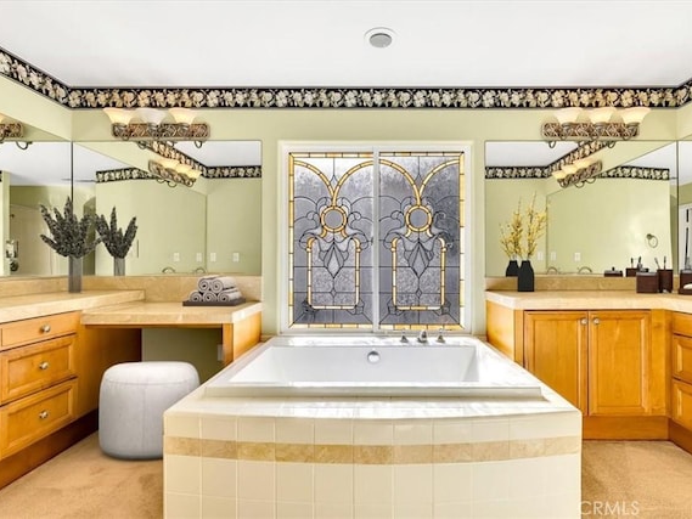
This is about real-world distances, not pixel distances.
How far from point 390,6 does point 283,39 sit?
638 mm

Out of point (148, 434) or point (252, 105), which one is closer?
point (148, 434)

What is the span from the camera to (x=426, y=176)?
123 inches

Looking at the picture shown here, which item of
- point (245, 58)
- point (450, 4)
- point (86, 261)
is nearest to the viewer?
point (450, 4)

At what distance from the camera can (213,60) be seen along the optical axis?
2.73 m

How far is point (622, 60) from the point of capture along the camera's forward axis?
2.62m

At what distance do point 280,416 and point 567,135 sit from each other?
2.67 metres

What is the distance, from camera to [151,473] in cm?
232

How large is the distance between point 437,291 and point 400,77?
1.44 m

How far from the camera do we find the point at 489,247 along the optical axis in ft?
10.1

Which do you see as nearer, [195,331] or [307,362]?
[307,362]

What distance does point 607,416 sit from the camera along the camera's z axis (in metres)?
2.57

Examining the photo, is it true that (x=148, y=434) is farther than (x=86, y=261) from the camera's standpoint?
No

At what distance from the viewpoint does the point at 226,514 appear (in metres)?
1.56

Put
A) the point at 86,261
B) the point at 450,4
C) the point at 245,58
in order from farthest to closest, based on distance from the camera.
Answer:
the point at 86,261 → the point at 245,58 → the point at 450,4

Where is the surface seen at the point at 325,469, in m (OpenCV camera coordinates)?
(-0.07, 0.71, 1.53)

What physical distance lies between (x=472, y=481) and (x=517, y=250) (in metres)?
1.91

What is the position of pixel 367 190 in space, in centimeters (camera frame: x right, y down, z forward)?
(16, -48, 314)

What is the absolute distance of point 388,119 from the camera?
3.05 m

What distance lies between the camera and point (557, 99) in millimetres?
3042

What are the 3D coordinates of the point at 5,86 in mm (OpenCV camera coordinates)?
(-1961, -996, 2682)

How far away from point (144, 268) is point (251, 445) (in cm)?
207

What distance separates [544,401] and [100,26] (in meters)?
2.75
